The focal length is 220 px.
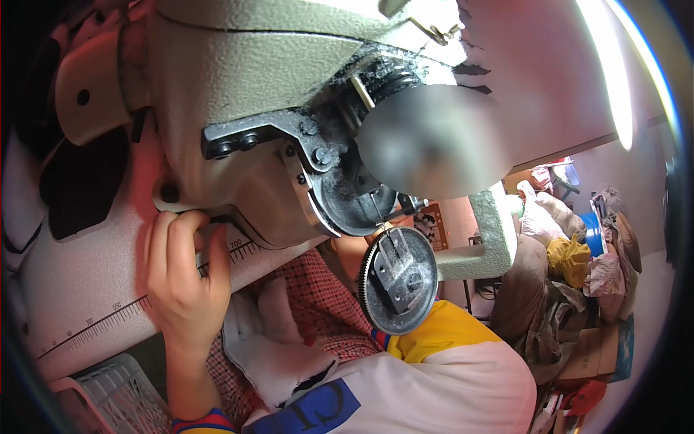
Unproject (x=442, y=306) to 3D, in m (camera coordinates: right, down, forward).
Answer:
(0.142, 0.135, 0.274)

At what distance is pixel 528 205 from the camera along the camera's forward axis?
5.032 feet

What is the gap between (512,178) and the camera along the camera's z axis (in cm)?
191.6

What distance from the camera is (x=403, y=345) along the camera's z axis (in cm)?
26.9

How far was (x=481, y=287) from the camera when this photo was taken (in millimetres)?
1766

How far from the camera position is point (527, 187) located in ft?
5.54

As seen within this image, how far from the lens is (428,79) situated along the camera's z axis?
3.43 inches

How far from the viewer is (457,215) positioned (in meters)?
1.75

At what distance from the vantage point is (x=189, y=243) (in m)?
0.11

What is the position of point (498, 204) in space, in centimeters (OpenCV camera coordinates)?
(7.8, -0.4, 9.2)

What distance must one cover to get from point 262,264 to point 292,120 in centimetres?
17.3

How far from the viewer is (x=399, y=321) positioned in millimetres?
107

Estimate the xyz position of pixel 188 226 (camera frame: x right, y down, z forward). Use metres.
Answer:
(-0.099, 0.009, 0.117)
